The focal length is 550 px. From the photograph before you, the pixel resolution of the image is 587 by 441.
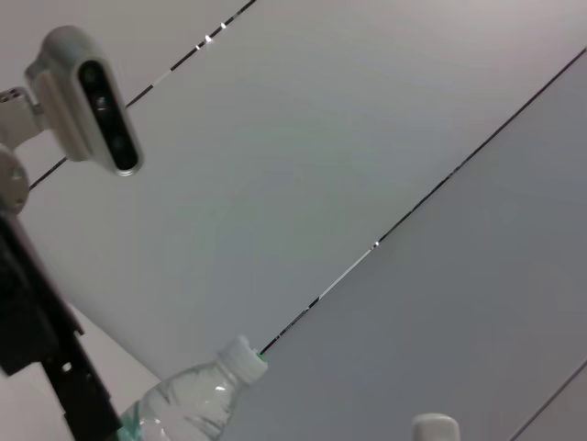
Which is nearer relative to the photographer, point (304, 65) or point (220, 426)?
point (220, 426)

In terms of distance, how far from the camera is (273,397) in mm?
782

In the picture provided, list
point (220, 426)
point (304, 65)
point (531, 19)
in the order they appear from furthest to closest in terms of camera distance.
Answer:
1. point (531, 19)
2. point (304, 65)
3. point (220, 426)

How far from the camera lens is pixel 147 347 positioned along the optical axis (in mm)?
816

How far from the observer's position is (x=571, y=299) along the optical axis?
60.0cm

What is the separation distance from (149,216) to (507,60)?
23.90 inches

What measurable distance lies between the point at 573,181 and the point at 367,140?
11.36 inches

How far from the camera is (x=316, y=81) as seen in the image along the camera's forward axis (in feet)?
2.638

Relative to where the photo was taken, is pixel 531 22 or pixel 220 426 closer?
pixel 220 426

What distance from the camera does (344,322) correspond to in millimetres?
803

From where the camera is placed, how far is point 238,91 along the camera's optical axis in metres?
0.774

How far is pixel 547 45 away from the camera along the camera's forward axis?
91.1 centimetres

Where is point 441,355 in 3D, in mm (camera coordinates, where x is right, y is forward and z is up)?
(166, 652, -156)

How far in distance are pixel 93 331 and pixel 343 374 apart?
1.105ft

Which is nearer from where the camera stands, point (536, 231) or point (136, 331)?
point (536, 231)

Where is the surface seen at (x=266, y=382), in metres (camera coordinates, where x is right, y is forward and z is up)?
(-0.049, 0.816, -0.236)

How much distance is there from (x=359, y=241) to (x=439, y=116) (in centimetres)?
23.3

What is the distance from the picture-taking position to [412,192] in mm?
892

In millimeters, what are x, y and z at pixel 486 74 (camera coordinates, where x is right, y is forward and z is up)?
(295, 883, 231)

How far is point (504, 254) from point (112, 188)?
1.714ft

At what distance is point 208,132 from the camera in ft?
2.543

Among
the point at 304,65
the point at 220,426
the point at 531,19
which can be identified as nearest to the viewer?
the point at 220,426

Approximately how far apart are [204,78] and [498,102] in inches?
18.63
